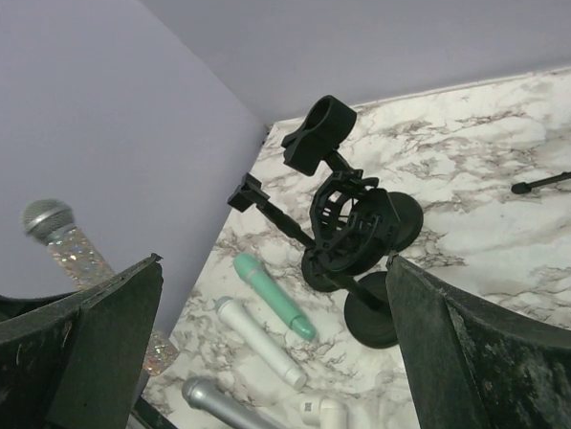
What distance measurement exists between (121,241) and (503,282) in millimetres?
674

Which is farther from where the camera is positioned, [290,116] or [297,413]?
[290,116]

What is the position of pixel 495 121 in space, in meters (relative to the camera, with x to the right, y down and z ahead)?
(0.328, -0.145, 0.578)

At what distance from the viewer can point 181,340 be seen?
30.16 inches

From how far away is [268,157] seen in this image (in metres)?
0.920

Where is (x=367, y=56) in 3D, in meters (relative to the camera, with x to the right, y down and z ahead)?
(0.153, -0.294, 0.697)

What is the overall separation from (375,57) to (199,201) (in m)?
0.493

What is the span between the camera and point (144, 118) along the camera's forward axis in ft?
2.606

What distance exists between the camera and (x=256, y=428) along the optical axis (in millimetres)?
523

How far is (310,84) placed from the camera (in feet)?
2.708

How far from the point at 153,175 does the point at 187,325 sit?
0.325 m

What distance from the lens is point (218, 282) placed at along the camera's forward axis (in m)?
0.789

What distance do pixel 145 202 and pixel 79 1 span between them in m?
0.396

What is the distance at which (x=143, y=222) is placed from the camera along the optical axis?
79.5cm

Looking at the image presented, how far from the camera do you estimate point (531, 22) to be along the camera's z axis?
529 millimetres

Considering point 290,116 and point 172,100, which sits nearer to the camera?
point 172,100

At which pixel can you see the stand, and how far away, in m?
(348,226), 0.335 m

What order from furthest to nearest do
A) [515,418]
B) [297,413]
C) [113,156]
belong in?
[113,156]
[297,413]
[515,418]

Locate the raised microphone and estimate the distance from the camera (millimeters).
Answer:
[71, 249], 397 millimeters
